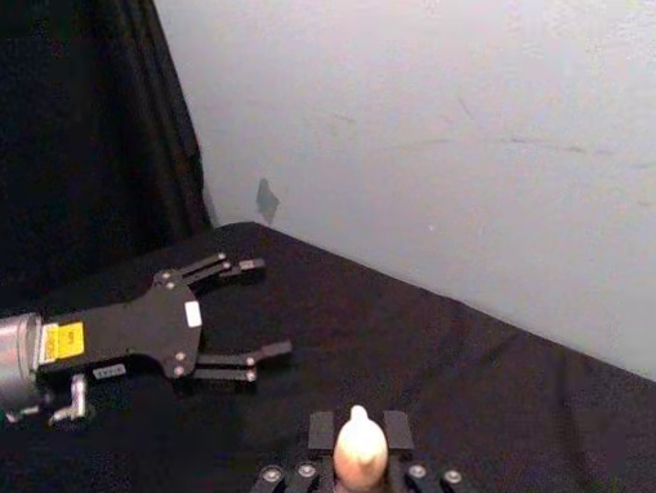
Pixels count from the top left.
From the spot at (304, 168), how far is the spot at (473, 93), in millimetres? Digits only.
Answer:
291
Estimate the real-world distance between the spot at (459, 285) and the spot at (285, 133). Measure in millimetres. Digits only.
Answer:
313
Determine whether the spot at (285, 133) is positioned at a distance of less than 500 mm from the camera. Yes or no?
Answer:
No
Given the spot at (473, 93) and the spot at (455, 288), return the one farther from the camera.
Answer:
spot at (455, 288)
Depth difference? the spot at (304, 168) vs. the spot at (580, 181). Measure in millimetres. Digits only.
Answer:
292
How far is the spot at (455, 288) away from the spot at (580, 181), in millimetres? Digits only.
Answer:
186
